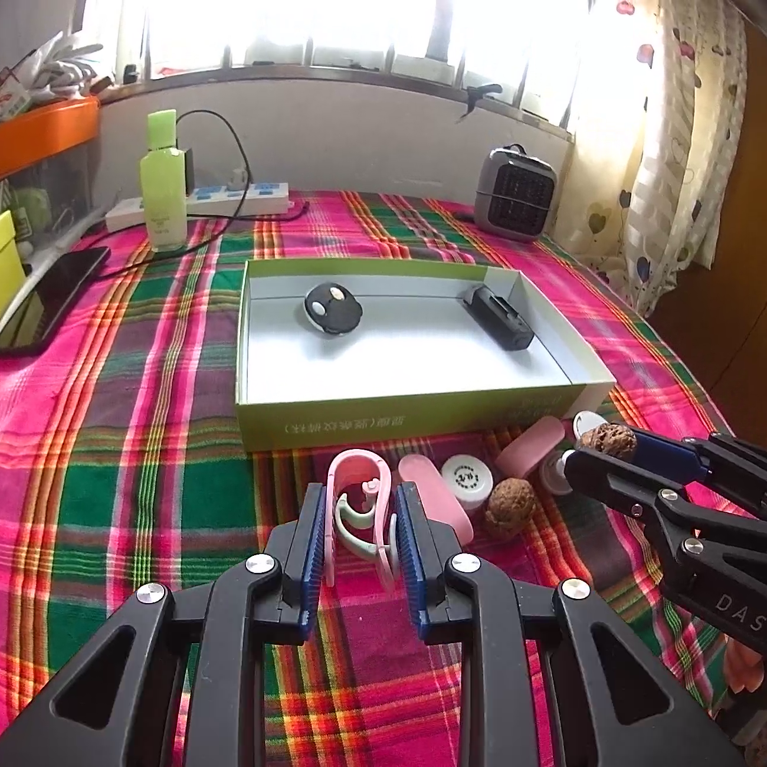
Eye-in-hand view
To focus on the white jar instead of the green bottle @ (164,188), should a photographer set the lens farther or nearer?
Nearer
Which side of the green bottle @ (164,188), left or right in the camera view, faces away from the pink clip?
Left
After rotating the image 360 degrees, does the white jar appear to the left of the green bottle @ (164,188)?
No
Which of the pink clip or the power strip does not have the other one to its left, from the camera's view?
The power strip
